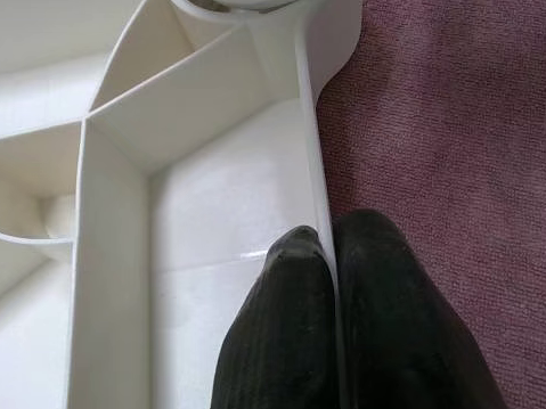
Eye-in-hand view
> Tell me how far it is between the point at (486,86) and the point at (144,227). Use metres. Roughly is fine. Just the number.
0.11
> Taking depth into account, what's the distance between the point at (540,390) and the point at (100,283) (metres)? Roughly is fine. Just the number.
0.11
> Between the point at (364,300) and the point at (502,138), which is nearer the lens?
point at (364,300)
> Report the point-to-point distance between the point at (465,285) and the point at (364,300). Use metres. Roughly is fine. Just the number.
0.05
